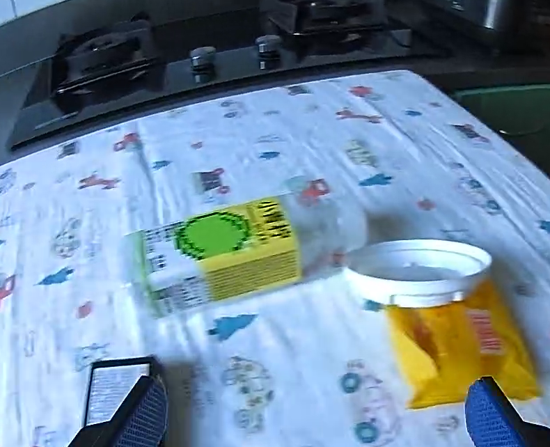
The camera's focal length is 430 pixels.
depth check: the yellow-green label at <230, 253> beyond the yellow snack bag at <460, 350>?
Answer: Yes
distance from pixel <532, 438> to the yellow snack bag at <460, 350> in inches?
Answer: 6.0 in
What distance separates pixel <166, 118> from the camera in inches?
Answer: 19.5 in
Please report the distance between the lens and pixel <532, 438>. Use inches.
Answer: 2.8 in
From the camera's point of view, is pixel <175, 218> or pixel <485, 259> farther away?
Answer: Pixel <175, 218>
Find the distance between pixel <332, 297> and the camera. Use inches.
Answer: 11.2 in
